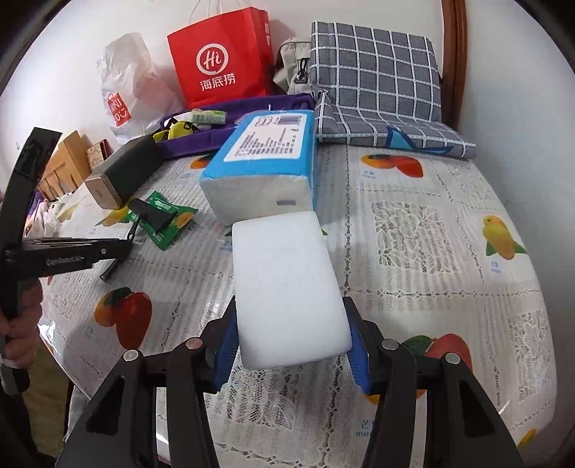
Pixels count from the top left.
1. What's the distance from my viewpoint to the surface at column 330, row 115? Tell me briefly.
Approximately 290 mm.
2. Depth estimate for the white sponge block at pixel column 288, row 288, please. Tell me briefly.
101 mm.
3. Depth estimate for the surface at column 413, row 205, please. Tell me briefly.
Roughly 197 mm from the viewpoint.
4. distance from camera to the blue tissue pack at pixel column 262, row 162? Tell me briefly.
160 mm from the camera.
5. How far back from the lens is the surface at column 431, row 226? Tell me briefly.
Looks like 178 mm.
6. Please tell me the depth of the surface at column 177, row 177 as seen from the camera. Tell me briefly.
Somewhere near 282 mm.
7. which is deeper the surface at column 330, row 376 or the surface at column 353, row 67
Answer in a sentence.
The farther one is the surface at column 353, row 67.
